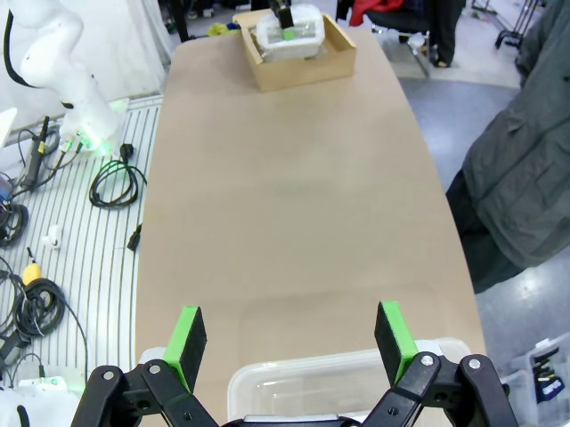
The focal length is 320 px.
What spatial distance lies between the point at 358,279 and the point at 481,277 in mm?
465

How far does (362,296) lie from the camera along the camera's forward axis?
0.515m

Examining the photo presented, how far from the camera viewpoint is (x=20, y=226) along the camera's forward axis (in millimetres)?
717

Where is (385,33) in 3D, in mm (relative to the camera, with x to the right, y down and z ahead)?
(831, -1574, 2320)

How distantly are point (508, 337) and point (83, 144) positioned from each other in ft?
6.307

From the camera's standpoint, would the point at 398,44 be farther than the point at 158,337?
Yes

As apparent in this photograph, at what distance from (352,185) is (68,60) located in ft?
2.501

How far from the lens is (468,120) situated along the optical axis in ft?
6.154

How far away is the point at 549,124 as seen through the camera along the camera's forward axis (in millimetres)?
448

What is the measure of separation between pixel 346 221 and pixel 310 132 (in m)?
0.219

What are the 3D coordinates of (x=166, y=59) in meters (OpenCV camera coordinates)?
(-0.886, -1.197, 2.084)

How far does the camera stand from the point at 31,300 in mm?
610

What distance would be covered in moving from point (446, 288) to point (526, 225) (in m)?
0.259

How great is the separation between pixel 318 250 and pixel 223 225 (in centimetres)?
17.4

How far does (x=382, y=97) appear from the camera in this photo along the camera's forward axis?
720 mm

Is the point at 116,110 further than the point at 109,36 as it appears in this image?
No

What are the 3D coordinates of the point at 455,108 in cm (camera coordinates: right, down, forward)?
(115.8, -76.6, 192.1)

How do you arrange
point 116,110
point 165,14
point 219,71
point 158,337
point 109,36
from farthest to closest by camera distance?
point 165,14 > point 109,36 > point 116,110 > point 219,71 > point 158,337

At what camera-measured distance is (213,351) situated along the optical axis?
479mm

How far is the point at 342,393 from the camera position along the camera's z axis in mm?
448

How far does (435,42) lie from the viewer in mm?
2048

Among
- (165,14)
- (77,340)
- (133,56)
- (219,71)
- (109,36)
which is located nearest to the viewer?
(77,340)

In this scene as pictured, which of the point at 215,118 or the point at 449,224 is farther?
the point at 215,118
